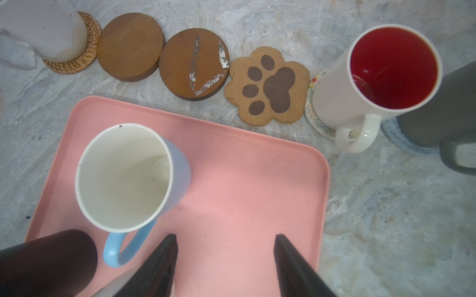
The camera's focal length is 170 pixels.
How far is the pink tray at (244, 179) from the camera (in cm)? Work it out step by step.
True span ~ 38.8 cm
Edge pixels: (44, 186), (320, 250)
Apparent span = sqrt((320 - 44)**2 + (250 - 186)**2) = 283 px
Distance from the camera = focal length * true span / apparent span = 170 * 38.8 / 283 = 23.3 cm
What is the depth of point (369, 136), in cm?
17.3
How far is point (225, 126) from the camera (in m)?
0.24
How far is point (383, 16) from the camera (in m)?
0.27
